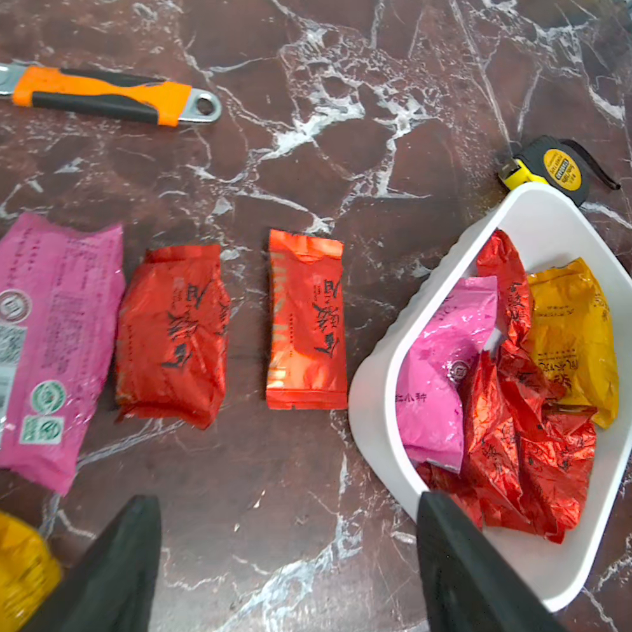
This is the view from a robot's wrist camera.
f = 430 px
(1) Suppose I mirror this picture across its vertical axis. Would the pink bag at (x=36, y=335) then appear on the right or left?
Solution: right
(2) Should someone behind the camera, looking the same way, grab the pink bag at (x=36, y=335) with their right or left hand if they want to reach across their body?
Solution: right
(3) Splitting the photo down the middle, which half would be safe to throw away if the yellow bag at (x=2, y=570) is needed, right or left?
Solution: right
